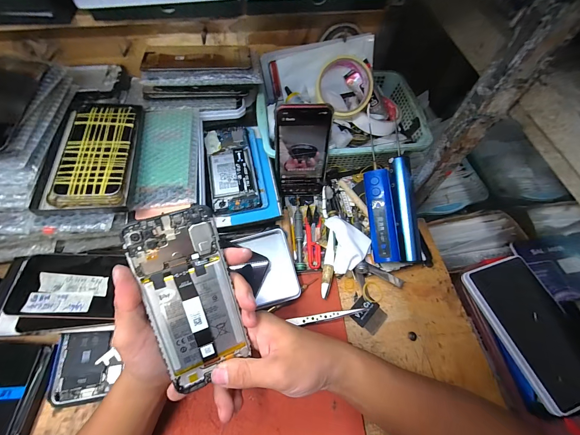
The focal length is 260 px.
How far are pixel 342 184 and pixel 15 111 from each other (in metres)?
0.43

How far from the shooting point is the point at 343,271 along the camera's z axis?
348 millimetres

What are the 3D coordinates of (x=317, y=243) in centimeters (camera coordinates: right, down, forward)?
(4.0, 3.8, 38.3)

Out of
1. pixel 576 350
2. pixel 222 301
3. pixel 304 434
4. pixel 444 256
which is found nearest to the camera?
pixel 222 301

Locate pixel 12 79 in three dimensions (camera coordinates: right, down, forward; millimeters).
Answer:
(-325, -162, 303)

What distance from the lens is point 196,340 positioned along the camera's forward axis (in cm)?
23.2

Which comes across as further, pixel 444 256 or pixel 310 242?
pixel 444 256

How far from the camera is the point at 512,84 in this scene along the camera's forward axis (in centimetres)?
22.9

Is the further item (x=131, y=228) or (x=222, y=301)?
(x=222, y=301)

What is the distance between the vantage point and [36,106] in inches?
12.12

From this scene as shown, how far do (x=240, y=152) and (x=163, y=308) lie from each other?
26.3 cm

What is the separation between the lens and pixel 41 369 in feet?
1.00

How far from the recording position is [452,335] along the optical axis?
1.117ft

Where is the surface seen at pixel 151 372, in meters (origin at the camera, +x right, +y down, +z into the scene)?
(-0.122, 0.136, 0.228)

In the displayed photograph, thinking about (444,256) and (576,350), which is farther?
(444,256)

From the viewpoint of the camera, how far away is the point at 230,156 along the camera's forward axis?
1.331ft

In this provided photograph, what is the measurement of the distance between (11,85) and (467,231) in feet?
2.34

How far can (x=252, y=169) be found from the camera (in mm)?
398

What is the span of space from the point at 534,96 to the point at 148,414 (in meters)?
0.46

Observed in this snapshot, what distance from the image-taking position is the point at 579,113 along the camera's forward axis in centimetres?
20.6

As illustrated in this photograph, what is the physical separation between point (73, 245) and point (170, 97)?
10.20 inches

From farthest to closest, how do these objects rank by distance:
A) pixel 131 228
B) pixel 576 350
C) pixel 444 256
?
pixel 444 256 > pixel 576 350 > pixel 131 228

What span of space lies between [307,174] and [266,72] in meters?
0.19
